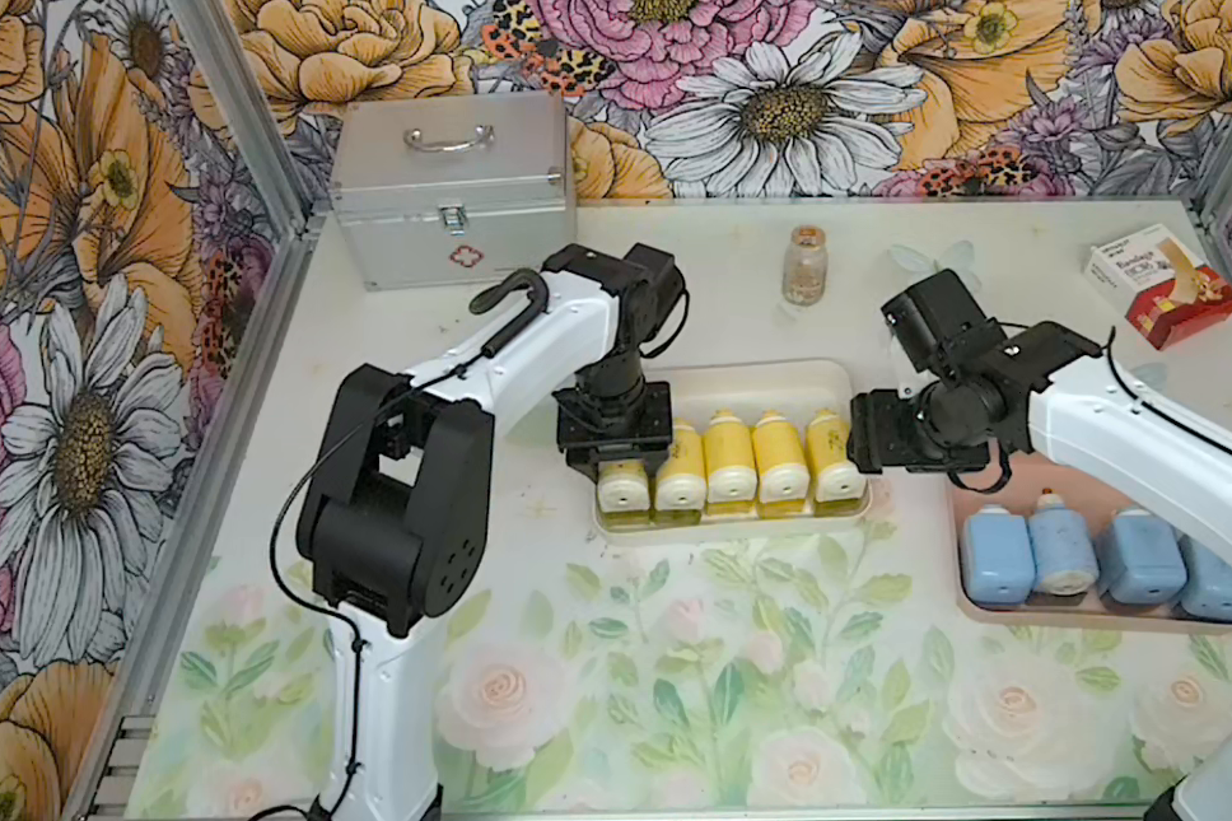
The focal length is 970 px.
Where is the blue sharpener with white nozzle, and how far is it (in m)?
(1063, 554), 0.846 m
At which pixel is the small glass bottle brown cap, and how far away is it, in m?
(805, 280), 1.118 m
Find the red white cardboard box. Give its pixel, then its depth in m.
(1172, 298), 1.094 m
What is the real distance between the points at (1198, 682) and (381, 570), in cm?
72.2
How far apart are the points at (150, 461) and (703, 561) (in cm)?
56.3
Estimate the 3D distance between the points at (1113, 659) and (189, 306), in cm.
99.3
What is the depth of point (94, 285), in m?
0.880
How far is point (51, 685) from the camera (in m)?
0.820
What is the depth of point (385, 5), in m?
1.055
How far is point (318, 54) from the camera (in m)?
1.102
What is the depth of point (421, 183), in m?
1.064
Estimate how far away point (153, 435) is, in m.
0.968
